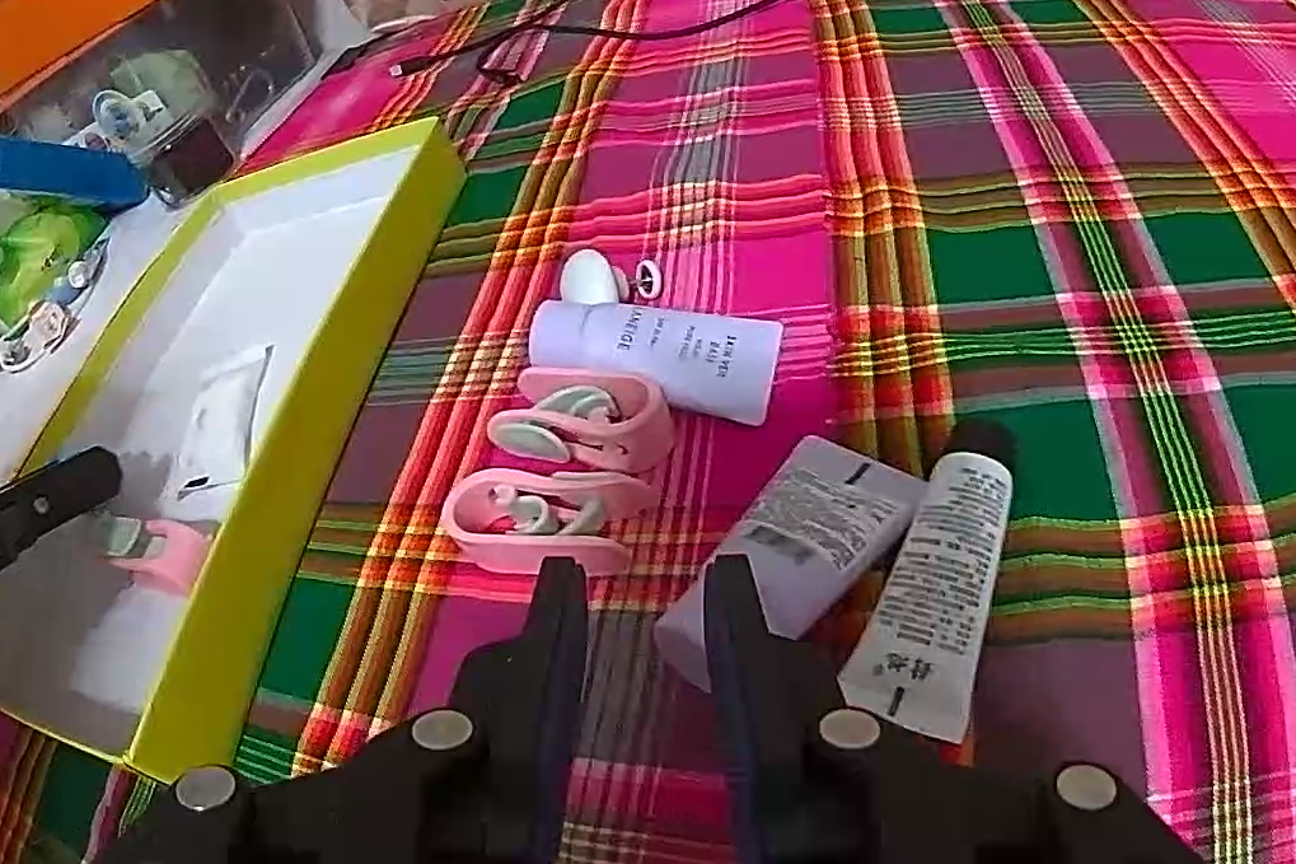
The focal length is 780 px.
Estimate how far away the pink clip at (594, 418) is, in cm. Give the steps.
Physical size: about 4.4 cm
Opposite edges: (511, 409), (674, 428)
Size in pixels = sqrt((674 - 511)^2 + (428 - 409)^2) = 164 px
Distance from the camera = focal length * physical size / size in pixels = 780 * 4.4 / 164 = 20.9 cm
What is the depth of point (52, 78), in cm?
48.4
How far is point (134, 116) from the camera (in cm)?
50.2
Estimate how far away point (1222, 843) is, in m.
0.098
